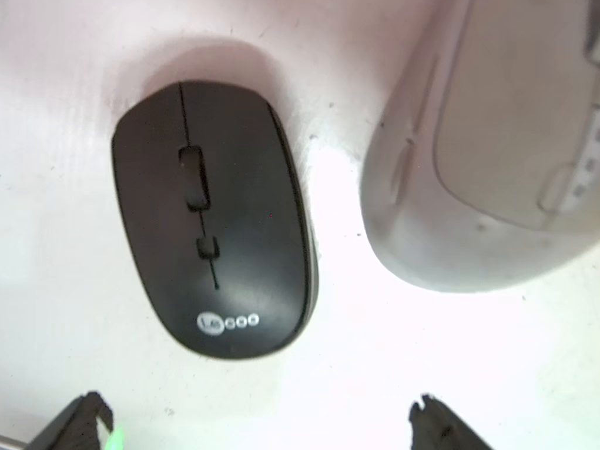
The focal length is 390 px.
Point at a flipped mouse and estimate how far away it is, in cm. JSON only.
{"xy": [208, 189], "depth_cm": 11.2}
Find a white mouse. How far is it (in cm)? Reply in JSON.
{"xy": [525, 140], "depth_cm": 8.5}
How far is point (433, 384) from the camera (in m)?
0.179
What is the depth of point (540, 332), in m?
0.158
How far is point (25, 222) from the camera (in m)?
0.153
